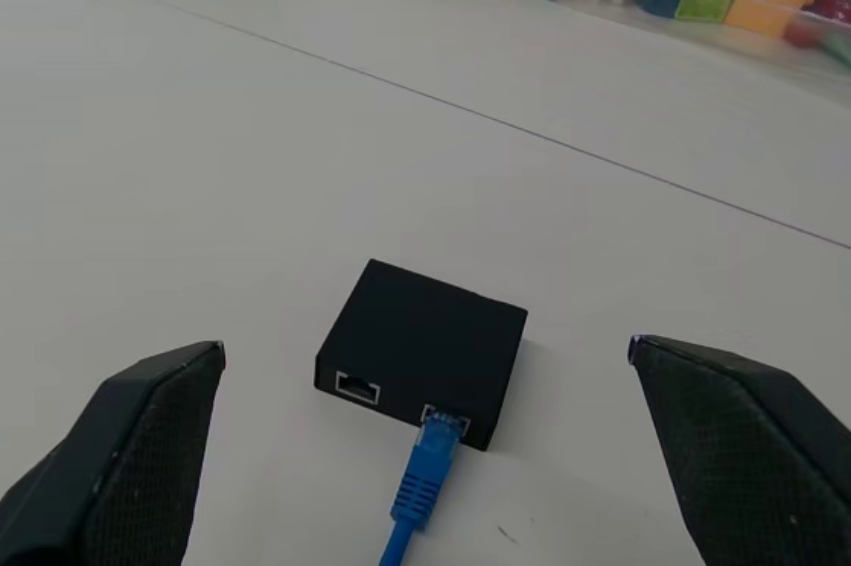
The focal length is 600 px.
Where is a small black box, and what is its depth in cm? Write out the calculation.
Location: (414, 346)
Edge pixels: (339, 318), (507, 381)
Span in the image = sqrt((507 - 339)^2 + (381 - 318)^2) = 179 px
Physical span: about 4.9 cm
Depth = focal length * physical span / span in the image = 600 * 4.9 / 179 = 16.4 cm
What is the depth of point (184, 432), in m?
0.08
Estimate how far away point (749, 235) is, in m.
0.24
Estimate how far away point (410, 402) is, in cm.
15.8
